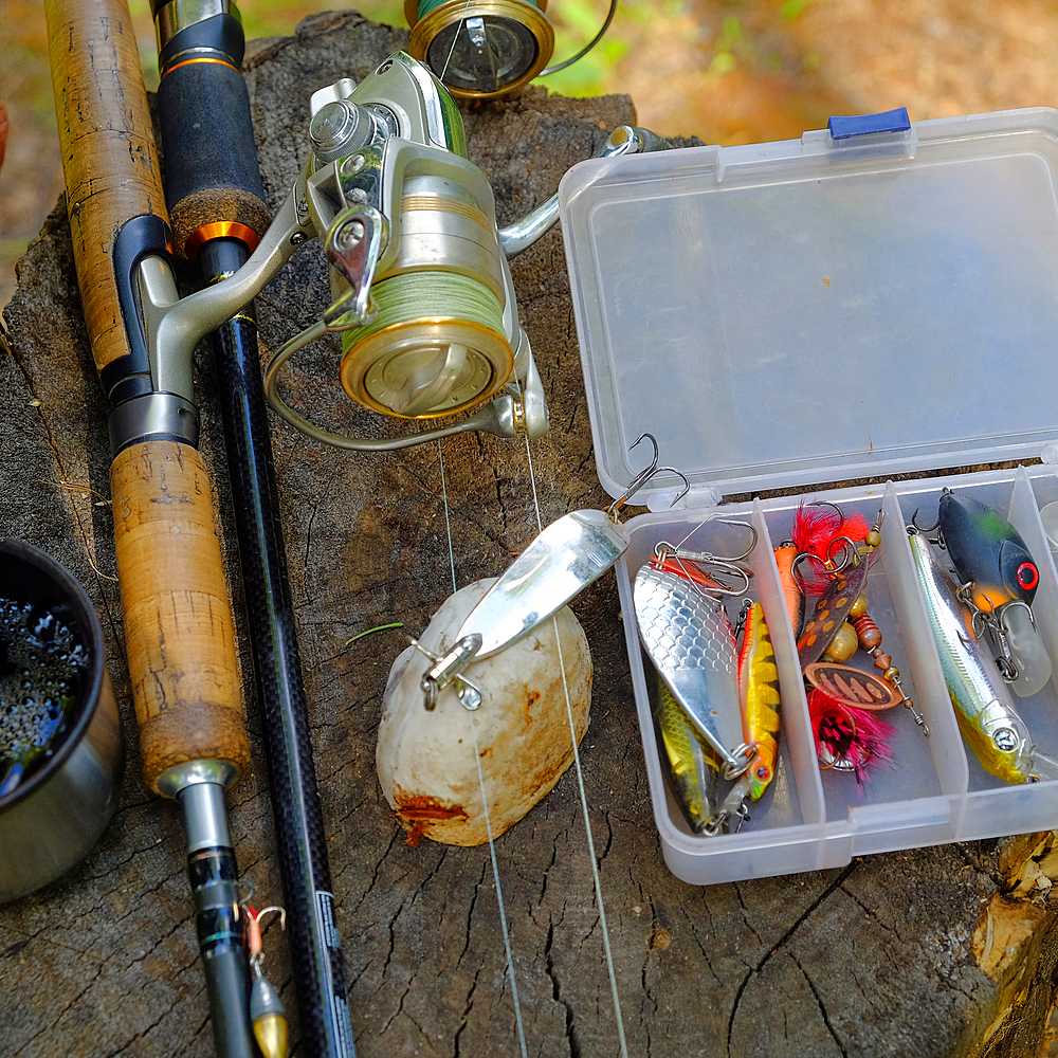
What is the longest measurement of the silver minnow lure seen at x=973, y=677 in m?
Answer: 0.073 meters.
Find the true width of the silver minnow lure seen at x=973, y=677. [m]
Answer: 0.014 meters.
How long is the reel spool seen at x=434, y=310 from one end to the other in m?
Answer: 0.062 meters.
